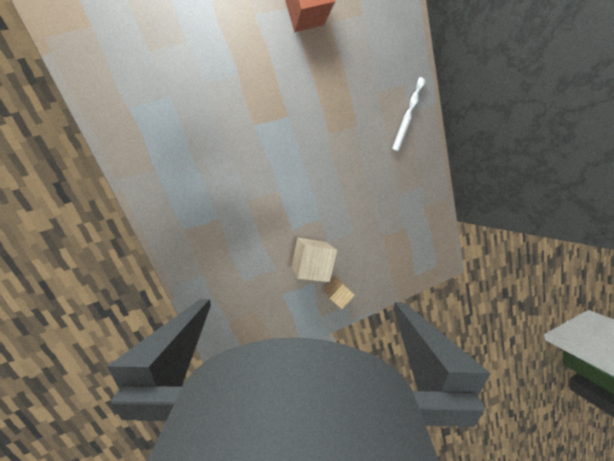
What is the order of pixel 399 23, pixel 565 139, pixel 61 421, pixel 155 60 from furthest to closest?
pixel 61 421 > pixel 565 139 > pixel 399 23 > pixel 155 60

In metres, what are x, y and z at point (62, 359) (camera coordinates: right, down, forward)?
(-1.222, 0.646, 1.170)

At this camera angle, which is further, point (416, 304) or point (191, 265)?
point (416, 304)

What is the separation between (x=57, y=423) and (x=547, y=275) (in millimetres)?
3409

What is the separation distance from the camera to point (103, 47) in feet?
0.885

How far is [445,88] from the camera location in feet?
2.003

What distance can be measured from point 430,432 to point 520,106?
2.488 metres

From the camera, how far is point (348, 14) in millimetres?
325

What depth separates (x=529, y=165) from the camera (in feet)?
1.620

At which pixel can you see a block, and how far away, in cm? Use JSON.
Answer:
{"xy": [313, 259], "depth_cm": 33.0}

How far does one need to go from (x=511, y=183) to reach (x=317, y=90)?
0.510 meters

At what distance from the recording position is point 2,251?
1.029 meters

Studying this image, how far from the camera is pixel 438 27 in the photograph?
57.2 cm

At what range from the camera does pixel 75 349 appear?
1.175m

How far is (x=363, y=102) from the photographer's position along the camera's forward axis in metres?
0.353

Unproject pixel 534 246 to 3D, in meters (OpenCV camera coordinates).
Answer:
(1.763, 0.122, 1.815)

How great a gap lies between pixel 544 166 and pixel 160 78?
684mm

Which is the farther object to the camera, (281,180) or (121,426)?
(121,426)
